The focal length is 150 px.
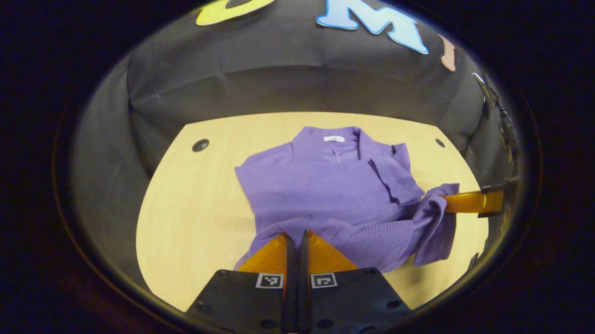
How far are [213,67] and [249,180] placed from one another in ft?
1.463

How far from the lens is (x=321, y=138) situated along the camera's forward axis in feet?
1.262

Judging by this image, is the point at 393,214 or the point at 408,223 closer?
the point at 408,223

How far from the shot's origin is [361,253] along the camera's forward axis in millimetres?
124

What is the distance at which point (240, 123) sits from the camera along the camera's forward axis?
46.3 centimetres

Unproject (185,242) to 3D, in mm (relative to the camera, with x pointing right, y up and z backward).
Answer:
(-216, -164, -191)

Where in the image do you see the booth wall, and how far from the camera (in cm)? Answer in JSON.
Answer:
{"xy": [259, 73], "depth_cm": 37.3}

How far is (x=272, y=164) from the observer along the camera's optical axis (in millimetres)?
314

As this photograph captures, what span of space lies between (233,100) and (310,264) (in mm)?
545

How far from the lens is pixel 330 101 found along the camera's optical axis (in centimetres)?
47.3

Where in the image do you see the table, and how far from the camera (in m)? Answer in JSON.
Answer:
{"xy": [194, 204], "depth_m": 0.253}

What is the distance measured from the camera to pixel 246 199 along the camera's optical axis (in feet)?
0.885

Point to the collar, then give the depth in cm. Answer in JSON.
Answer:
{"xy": [332, 138], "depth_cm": 38.4}

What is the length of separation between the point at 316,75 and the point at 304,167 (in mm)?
343

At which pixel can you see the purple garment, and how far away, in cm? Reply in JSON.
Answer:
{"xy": [325, 185], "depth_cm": 27.0}

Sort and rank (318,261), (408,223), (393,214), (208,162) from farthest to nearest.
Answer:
(208,162)
(393,214)
(408,223)
(318,261)

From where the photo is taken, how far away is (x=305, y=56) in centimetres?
33.4

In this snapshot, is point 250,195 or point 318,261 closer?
point 318,261

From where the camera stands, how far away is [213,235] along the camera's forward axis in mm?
213

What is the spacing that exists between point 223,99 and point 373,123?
0.550m

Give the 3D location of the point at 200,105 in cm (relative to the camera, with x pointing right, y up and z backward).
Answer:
(-36.8, 27.0, -43.8)
